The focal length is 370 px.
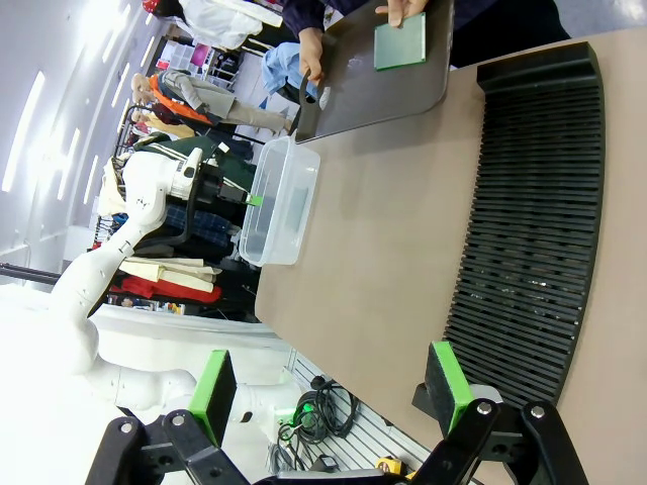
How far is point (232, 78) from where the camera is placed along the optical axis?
5996mm

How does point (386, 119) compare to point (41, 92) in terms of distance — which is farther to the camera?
point (41, 92)

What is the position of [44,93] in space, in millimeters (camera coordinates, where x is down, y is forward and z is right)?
(-1525, 2567, -2714)

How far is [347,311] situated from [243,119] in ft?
9.38

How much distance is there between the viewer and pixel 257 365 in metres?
2.11

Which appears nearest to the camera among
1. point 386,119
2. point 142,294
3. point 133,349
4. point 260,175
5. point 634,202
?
point 634,202

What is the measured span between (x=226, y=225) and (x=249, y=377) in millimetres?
910

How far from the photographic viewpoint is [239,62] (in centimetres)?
597.4

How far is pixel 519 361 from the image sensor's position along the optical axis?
14.16 inches

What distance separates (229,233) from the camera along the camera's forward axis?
6.646 ft

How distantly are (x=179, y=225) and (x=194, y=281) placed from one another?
0.34m

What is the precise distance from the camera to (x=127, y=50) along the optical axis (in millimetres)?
5248

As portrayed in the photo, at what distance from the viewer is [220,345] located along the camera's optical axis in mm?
2045

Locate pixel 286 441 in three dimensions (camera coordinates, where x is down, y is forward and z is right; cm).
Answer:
(53.9, 93.3, -10.6)

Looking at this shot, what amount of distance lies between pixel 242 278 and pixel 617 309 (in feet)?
6.98

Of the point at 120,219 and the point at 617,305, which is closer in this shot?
the point at 617,305

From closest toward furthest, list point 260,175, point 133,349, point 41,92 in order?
point 260,175, point 133,349, point 41,92

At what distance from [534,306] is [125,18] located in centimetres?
639.6

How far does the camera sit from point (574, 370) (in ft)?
1.00

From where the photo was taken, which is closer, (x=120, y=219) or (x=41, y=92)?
(x=120, y=219)

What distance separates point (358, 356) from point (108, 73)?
6.18 metres

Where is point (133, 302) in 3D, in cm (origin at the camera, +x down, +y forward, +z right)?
(35.3, 221.9, -128.2)

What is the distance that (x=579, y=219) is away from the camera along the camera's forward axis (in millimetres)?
326
